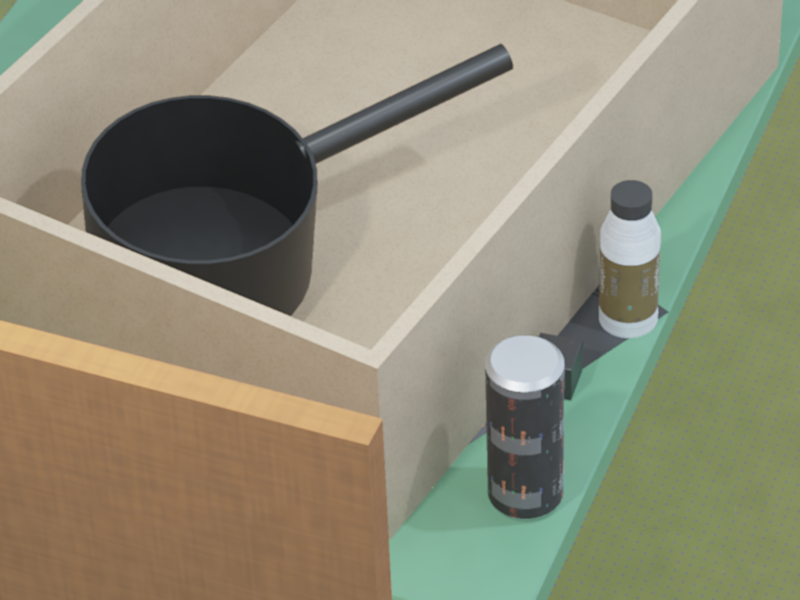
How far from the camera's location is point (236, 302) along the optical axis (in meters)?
1.986

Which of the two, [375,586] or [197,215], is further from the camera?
[197,215]

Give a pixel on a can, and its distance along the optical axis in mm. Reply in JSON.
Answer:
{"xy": [525, 427], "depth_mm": 1996}

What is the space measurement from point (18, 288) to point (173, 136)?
0.614 ft

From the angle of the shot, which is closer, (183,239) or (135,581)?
(135,581)

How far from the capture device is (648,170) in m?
2.242

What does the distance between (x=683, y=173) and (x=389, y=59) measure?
279 mm

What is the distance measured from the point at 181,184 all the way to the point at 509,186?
258 mm

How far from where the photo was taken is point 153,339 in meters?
2.054

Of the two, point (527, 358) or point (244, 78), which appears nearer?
point (527, 358)

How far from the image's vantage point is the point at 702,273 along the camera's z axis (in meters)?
3.340

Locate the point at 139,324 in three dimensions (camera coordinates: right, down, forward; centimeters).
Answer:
(-18.0, 1.7, 205.2)

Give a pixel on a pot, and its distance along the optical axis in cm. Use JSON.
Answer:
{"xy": [237, 181], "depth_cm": 224.8}

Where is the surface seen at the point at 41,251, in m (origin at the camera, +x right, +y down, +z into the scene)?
(-0.248, -0.034, 2.062)

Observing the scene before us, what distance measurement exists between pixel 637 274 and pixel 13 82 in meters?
0.474

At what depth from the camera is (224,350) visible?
2016 millimetres

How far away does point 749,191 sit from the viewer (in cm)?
343.8

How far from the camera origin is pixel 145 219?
2.231m

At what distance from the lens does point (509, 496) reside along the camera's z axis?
204.6 centimetres
